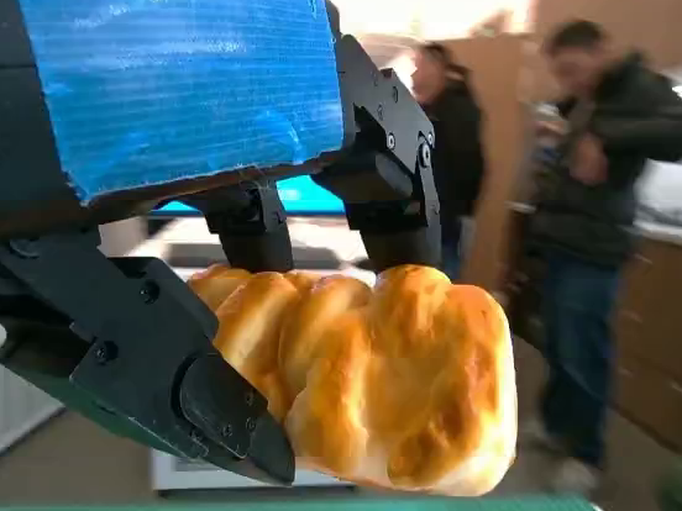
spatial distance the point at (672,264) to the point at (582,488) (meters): 0.99
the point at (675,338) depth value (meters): 1.94
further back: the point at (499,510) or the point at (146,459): point at (146,459)
